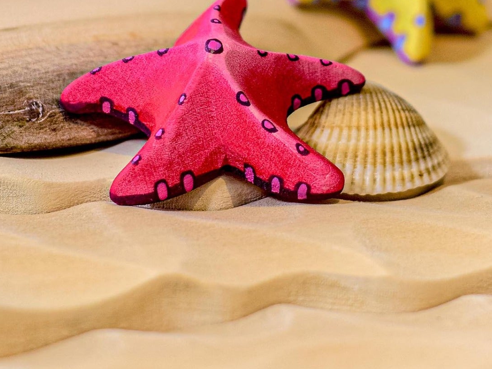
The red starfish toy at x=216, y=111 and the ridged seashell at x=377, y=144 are 34 millimetres apart.
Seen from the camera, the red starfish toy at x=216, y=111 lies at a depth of 269 millimetres.
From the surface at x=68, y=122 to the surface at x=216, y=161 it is 39 millimetres.
